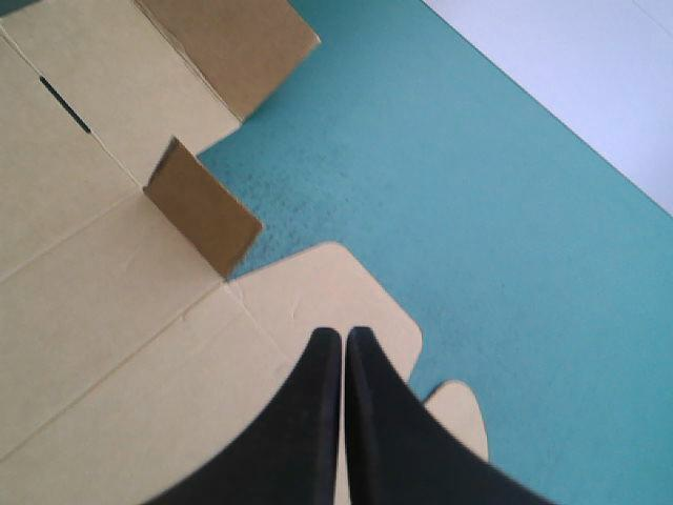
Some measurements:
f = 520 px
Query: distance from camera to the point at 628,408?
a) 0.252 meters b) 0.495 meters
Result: b) 0.495 meters
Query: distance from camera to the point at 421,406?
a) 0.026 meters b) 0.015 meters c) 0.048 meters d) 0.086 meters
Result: d) 0.086 meters
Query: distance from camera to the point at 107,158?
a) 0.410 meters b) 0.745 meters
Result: a) 0.410 meters
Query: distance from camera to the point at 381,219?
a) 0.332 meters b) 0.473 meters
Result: b) 0.473 meters
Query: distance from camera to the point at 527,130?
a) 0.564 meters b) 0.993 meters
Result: a) 0.564 meters
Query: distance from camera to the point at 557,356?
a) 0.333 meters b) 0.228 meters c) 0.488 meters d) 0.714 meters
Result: c) 0.488 meters
